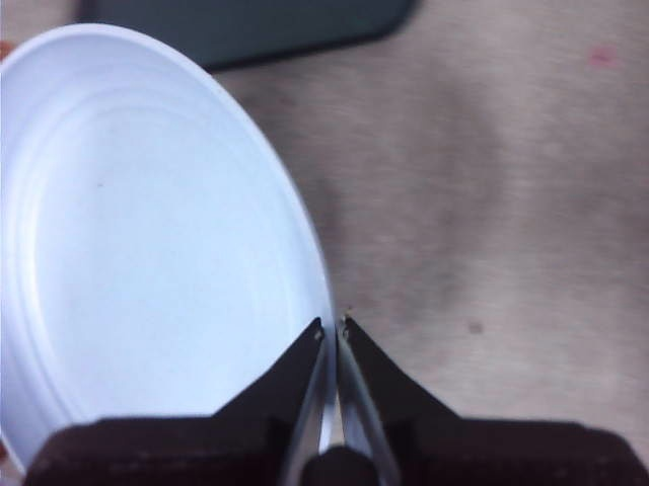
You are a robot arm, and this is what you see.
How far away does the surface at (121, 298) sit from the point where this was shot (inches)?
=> 7.7
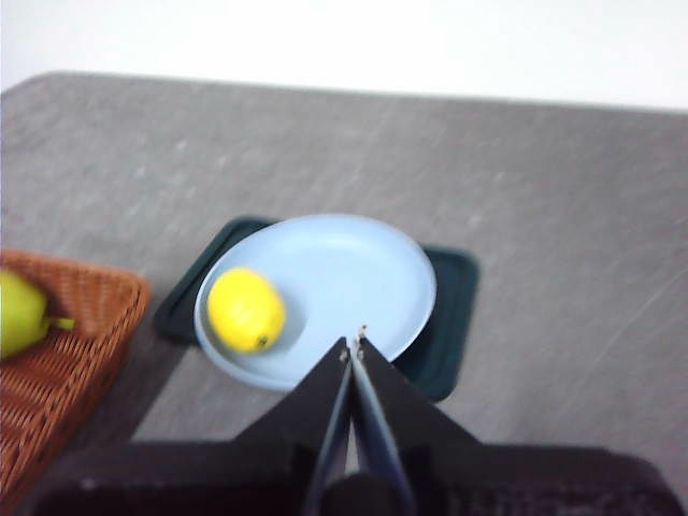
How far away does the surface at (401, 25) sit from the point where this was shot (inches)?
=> 27.1
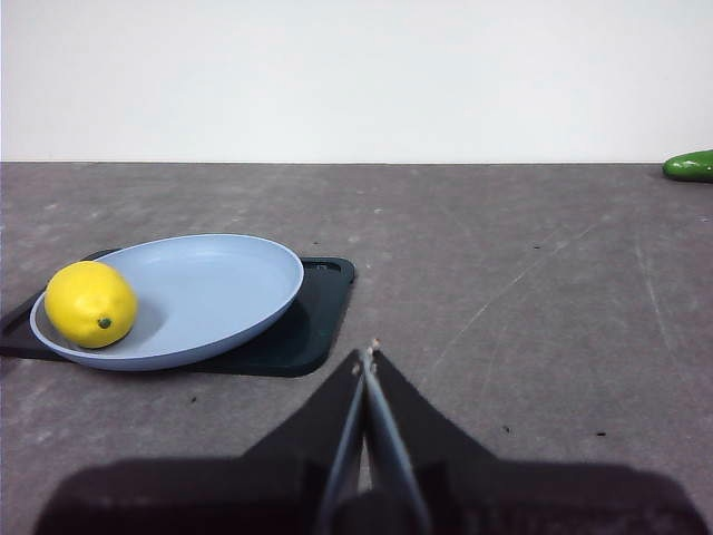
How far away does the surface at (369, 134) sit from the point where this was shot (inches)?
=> 30.6
